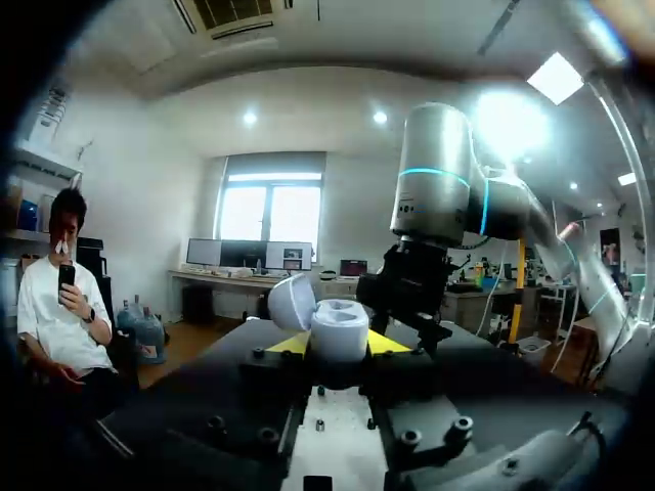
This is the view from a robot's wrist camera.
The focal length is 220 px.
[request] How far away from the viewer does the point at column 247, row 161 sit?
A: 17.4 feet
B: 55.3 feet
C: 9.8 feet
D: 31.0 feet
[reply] C
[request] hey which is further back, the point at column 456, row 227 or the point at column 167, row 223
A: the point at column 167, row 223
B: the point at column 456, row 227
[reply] A
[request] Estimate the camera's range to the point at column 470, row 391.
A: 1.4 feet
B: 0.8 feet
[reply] B
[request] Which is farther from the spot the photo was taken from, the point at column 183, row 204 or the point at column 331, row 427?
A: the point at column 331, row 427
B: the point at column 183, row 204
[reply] B
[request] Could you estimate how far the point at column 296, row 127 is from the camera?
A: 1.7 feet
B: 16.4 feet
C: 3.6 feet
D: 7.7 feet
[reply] D
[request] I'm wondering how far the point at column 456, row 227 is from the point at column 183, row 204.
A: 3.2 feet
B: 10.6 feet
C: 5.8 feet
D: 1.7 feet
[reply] B
